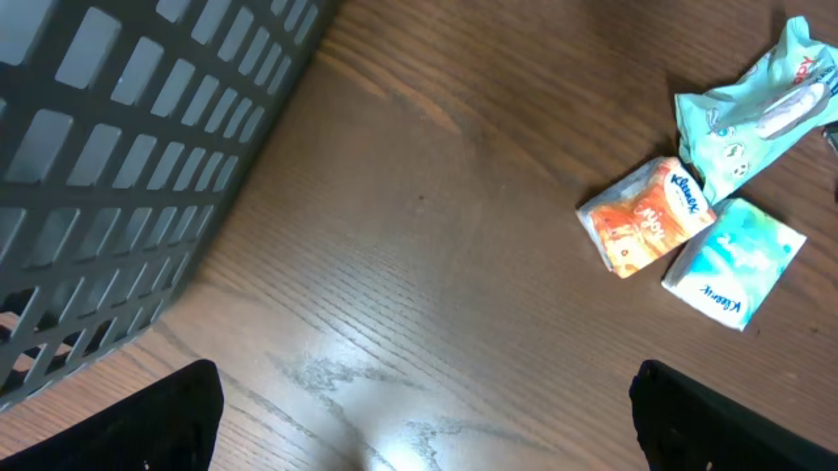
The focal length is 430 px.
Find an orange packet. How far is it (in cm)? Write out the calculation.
Pixel: (647, 215)
Edges: (598, 244), (696, 183)
Span in pixels = √((696 − 598)² + (244 − 183)²) = 115 px
Real span ≈ 7.3 cm
Depth = focal length × real span ÷ span in pixels = 430 × 7.3 ÷ 115 = 27.3 cm
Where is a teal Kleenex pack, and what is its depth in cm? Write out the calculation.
Pixel: (731, 262)
Edges: (699, 310), (764, 215)
Span in pixels = √((764 − 699)² + (310 − 215)²) = 115 px
Real span ≈ 7.4 cm
Depth = focal length × real span ÷ span in pixels = 430 × 7.4 ÷ 115 = 27.7 cm
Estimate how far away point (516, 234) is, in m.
0.31
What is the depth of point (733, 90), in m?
0.28
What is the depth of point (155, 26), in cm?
15.4
